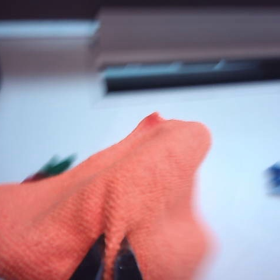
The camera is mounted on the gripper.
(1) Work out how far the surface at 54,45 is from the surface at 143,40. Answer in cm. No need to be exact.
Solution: 13 centimetres
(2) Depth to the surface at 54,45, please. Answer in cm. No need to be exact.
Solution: 39 centimetres
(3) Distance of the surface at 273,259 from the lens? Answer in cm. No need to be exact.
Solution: 23 centimetres
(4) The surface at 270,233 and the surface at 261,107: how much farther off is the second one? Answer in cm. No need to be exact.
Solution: 11 centimetres
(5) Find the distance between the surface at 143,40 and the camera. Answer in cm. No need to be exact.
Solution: 38 centimetres
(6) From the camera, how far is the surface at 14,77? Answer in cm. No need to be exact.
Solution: 34 centimetres
